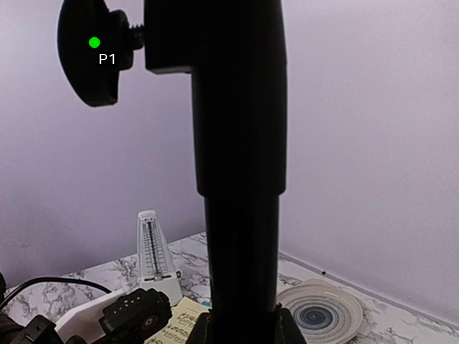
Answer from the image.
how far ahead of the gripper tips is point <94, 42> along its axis The remaining forward travel before the fingers are even with point <94, 42> is 1.5 cm.
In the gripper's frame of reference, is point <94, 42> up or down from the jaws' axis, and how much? In the gripper's frame, point <94, 42> sits relative to its pointing line, up or down, at 8.8 cm up.
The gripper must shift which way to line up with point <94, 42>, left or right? Relative to the end effector, point <94, 42> falls on the left.
